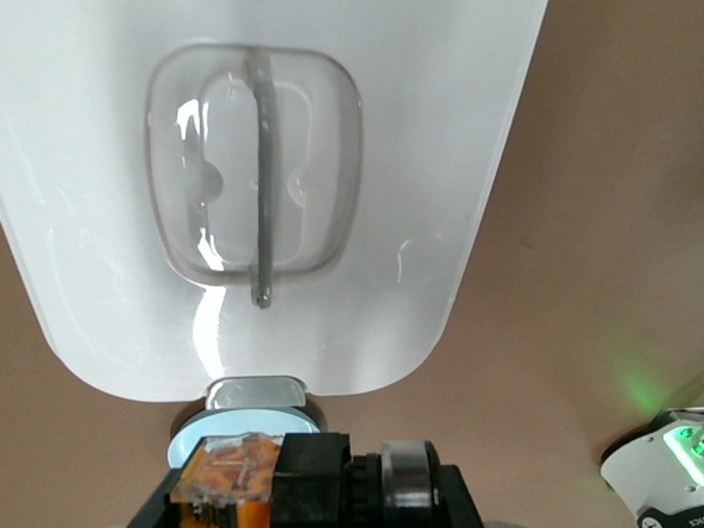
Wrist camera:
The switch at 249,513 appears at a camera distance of 0.12 meters.
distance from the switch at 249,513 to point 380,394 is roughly 0.51 meters
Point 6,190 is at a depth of 0.23 meters.
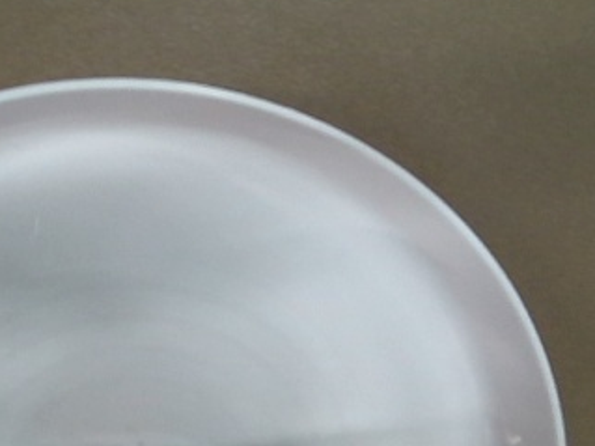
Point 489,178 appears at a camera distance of 0.16 meters.
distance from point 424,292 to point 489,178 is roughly 0.03 meters
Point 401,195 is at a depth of 0.14 meters.
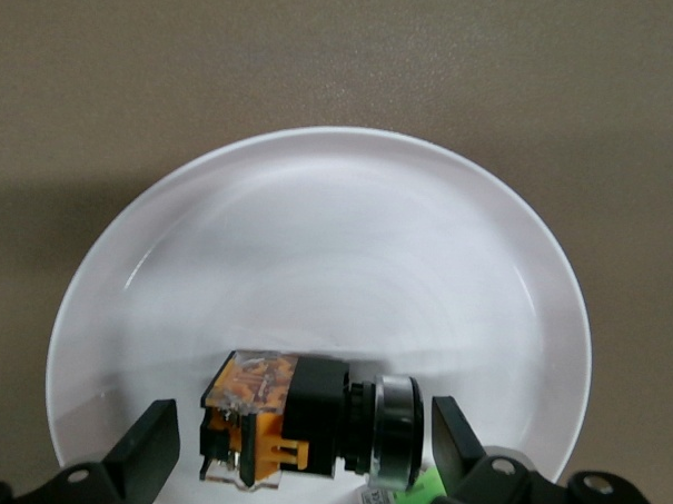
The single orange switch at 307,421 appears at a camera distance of 0.13 meters.
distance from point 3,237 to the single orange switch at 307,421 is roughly 0.11 meters
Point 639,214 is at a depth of 0.16 meters.
